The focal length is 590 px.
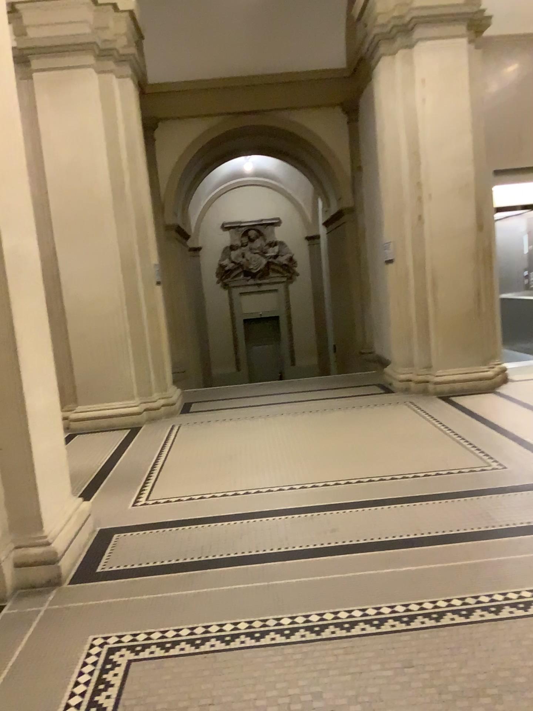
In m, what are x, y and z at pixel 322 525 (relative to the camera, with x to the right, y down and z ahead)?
(0.34, 1.06, 3.51)

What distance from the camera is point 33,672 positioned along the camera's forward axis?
2334 mm

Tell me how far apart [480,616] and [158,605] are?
1436 millimetres

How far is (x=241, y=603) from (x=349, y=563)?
0.61 meters

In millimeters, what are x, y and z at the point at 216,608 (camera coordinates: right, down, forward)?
(-223, 1193, 2697)

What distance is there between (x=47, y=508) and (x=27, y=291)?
3.91 ft

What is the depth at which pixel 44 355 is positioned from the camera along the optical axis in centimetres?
321

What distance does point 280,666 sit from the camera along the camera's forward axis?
225 centimetres

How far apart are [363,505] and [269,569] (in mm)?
960

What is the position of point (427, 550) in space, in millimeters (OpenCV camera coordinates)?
(840, 1047, 3051)

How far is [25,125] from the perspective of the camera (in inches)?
130

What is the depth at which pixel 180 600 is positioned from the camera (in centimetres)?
280

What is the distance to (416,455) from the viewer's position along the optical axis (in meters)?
4.57

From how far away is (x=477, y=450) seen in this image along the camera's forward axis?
14.8 feet

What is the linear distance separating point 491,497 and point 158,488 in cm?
233

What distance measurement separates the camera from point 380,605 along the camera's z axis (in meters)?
2.59

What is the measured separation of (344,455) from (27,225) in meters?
2.93

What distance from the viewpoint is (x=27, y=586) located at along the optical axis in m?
3.01
